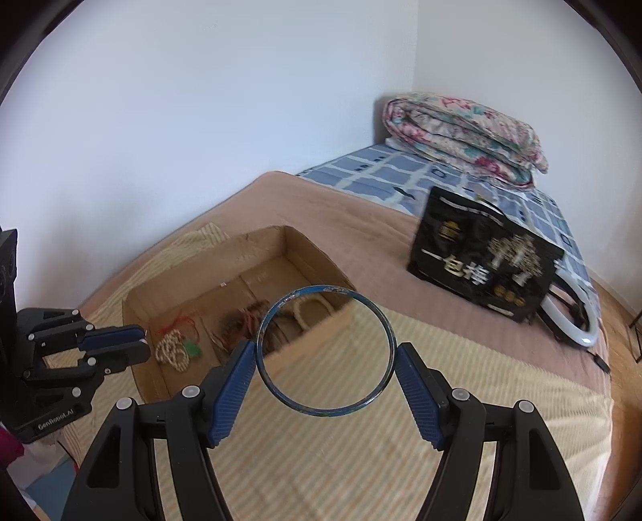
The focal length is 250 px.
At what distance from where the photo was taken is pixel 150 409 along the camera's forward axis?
0.06 meters

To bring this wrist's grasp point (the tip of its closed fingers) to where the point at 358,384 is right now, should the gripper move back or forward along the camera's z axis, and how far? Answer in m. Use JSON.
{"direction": "forward", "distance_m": 0.127}

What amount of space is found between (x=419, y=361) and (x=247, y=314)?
219 millimetres

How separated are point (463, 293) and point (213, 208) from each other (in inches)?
20.87

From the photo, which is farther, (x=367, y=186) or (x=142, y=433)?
(x=367, y=186)

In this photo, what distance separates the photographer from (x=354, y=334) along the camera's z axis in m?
0.30

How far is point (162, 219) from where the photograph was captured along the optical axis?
0.42 m

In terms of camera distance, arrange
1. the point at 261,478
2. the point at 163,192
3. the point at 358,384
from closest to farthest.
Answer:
the point at 261,478, the point at 358,384, the point at 163,192

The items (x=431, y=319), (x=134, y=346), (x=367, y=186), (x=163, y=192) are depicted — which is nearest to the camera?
(x=134, y=346)

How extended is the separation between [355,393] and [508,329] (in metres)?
0.27

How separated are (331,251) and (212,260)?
0.20m

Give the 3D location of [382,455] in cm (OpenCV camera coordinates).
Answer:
(6.0, 18.0, 19.8)

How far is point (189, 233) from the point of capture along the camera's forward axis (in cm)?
43.0

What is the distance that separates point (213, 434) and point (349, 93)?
3.202ft

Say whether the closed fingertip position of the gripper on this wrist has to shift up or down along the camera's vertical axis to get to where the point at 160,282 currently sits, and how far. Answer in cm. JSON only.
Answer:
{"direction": "up", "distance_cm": 3.1}

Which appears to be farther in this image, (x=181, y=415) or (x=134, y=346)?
(x=134, y=346)

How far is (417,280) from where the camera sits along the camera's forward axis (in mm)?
378

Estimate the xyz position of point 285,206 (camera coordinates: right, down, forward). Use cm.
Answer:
(-8.3, -15.6, 51.7)

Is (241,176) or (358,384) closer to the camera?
(358,384)

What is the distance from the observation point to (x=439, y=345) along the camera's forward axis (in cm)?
29.0

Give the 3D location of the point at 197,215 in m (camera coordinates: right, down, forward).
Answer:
(-0.286, -0.144, 0.498)

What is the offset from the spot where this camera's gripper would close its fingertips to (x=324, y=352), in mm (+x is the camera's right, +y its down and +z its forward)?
(0, 52, 155)

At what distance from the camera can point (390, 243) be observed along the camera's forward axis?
44.2 centimetres

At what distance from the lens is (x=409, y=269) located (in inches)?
15.61

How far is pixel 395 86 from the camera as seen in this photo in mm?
928

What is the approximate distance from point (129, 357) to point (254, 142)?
562 millimetres

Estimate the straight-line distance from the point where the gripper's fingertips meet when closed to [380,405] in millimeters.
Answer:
161
